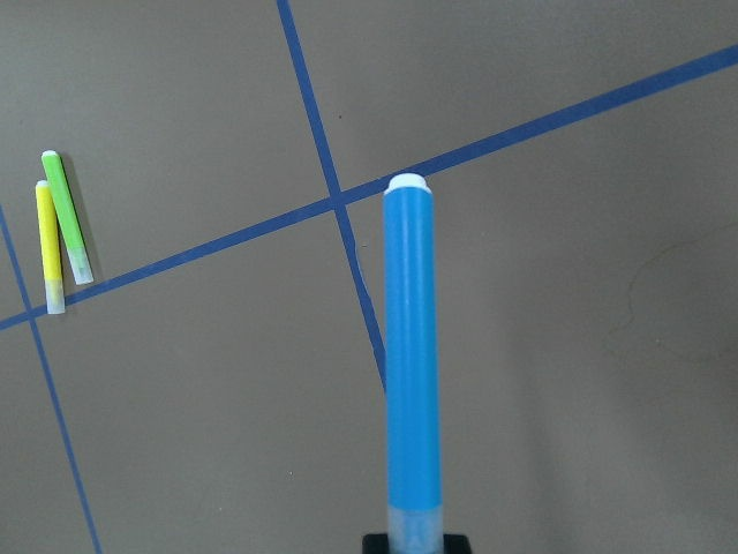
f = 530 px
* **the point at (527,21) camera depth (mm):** 329
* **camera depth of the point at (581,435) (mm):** 346
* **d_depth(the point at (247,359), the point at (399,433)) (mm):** 311
